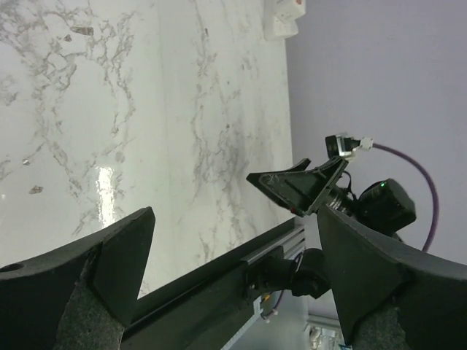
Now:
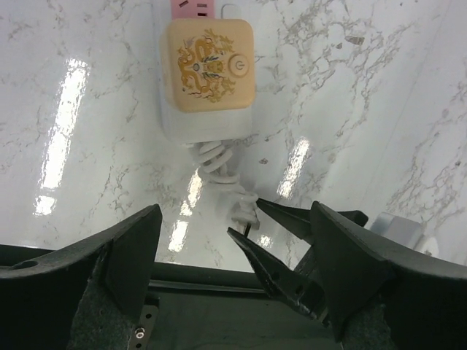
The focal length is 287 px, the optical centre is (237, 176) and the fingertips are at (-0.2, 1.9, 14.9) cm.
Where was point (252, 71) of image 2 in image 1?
out of view
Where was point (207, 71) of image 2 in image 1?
out of view
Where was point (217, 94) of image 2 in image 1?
out of view
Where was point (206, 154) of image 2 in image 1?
out of view
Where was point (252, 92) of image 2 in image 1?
out of view
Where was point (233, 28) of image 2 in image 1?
out of view
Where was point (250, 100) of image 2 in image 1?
out of view
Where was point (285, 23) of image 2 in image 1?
out of view
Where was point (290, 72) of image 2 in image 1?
[17, 75]
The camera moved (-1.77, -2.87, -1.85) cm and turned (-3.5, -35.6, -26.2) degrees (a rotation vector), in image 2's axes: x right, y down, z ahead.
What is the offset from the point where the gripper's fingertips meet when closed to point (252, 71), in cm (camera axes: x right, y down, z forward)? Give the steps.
Same point in image 1: out of view, so can't triangulate
Depth by eye ≈ 19.1 cm
Right of the camera = (x − centre x) × depth ÷ focal length = (252 − 237) × 19.1 ÷ 287 = 1.0 cm
Down from the camera = (y − centre y) × depth ÷ focal length = (71 − 176) × 19.1 ÷ 287 = -7.0 cm
Offset = (right, down, depth) − fingertips = (1.0, -7.0, 19.1) − (-0.2, 1.9, 14.9) = (1.2, -8.9, 4.2) cm
Would the fingertips close on that exact spot? no
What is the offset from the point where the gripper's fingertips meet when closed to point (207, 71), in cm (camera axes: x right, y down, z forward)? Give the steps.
Same point in image 1: out of view, so can't triangulate
Depth by eye ≈ 18.2 cm
Right of the camera = (x − centre x) × depth ÷ focal length = (207 − 237) × 18.2 ÷ 287 = -1.9 cm
Down from the camera = (y − centre y) × depth ÷ focal length = (71 − 176) × 18.2 ÷ 287 = -6.7 cm
Offset = (right, down, depth) − fingertips = (-1.9, -6.7, 18.2) − (-0.2, 1.9, 14.9) = (-1.7, -8.6, 3.3) cm
Would the fingertips close on that exact spot? no
